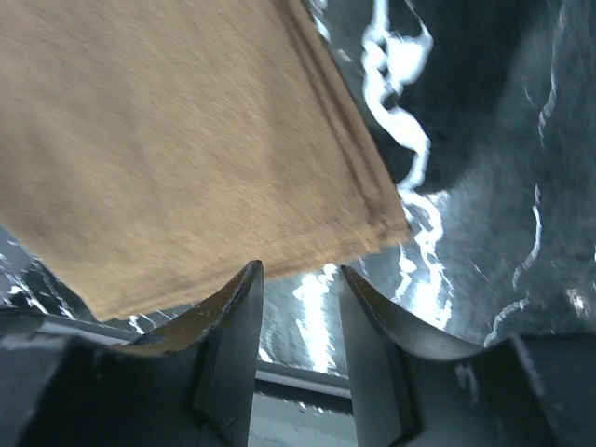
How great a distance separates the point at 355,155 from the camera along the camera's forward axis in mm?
164

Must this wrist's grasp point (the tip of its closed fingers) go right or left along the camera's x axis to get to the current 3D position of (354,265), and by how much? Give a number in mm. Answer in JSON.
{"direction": "right", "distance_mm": 30}

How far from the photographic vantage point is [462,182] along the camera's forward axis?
0.512 feet

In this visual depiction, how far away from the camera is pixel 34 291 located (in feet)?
1.058

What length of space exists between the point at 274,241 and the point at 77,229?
0.464 ft

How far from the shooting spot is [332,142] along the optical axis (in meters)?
0.164

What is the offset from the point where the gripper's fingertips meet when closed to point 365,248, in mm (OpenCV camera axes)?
(35, -9, 40)

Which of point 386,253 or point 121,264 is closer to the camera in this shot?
point 386,253

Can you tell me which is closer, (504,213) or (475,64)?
(475,64)

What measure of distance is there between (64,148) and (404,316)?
0.698ft

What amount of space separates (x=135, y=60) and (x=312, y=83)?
0.279ft

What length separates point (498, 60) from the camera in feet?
0.424

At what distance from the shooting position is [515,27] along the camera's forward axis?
12.3cm

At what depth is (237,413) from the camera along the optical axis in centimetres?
9.7

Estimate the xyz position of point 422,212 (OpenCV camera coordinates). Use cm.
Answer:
(5.6, -0.7, 16.9)

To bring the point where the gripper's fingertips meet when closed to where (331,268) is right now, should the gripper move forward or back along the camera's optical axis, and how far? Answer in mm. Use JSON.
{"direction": "forward", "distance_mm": 54}

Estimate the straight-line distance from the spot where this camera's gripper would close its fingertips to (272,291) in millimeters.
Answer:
83

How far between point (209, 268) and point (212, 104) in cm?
10.2

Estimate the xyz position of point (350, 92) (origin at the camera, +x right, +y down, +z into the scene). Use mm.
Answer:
(20, -56, 151)

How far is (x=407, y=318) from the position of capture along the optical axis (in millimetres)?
90

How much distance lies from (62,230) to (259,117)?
174mm

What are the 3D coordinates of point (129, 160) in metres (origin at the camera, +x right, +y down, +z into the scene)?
(-0.095, -0.037, 0.201)

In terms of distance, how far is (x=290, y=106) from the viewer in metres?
0.160

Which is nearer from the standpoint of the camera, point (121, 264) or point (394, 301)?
point (394, 301)

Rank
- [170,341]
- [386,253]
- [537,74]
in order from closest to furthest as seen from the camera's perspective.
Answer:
[170,341]
[537,74]
[386,253]

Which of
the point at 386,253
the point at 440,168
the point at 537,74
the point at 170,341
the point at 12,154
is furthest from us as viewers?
the point at 12,154

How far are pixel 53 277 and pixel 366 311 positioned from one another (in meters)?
0.304
